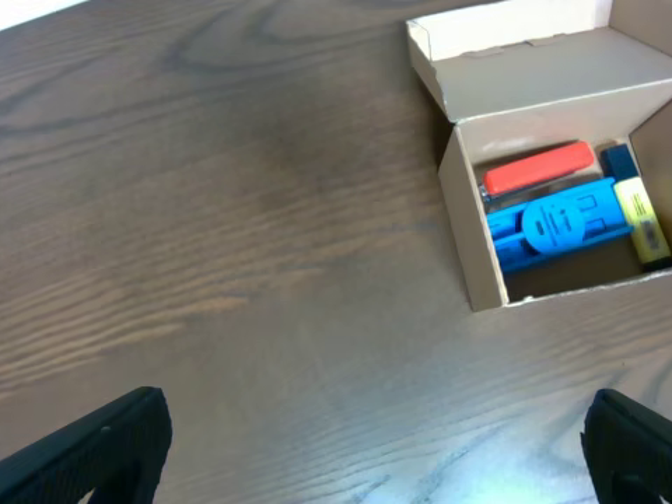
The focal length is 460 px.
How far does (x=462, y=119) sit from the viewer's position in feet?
1.059

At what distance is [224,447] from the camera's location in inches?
15.46

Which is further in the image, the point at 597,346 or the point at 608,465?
the point at 597,346

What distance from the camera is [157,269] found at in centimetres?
42.6

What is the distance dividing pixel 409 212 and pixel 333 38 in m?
0.193

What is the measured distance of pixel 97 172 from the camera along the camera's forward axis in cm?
44.8

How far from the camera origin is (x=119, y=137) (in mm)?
453

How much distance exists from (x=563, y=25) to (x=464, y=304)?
0.916 ft

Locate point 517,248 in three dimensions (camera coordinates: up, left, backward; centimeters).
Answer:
(0.3, -15.7, -38.1)

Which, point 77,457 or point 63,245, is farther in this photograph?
point 63,245

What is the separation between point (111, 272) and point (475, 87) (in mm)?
357

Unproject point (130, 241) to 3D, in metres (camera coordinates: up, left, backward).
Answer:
(0.010, 0.187, -0.433)

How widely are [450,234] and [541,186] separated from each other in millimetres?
95

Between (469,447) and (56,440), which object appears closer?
(56,440)

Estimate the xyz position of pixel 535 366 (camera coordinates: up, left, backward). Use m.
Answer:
(-0.099, -0.173, -0.381)

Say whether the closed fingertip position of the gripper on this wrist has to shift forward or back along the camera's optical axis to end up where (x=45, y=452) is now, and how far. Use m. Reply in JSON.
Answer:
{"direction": "back", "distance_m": 0.027}

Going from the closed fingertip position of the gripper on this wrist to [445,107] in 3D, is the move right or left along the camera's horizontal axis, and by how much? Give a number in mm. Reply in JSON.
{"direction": "right", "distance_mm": 72}

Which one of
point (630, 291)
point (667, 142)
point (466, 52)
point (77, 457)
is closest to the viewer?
point (77, 457)

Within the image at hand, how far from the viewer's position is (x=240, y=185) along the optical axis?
43.4cm

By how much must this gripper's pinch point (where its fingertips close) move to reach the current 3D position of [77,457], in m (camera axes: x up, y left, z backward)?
(0.003, 0.046, 0.024)

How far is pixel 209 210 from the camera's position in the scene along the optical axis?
0.432 meters

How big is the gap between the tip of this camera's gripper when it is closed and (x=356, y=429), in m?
0.313

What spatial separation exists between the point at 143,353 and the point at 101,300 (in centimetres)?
6.3

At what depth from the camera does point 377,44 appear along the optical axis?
448mm

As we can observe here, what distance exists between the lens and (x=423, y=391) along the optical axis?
38.6 centimetres

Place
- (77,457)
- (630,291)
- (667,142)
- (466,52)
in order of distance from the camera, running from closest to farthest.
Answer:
(77,457) < (667,142) < (630,291) < (466,52)

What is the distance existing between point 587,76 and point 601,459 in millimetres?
344
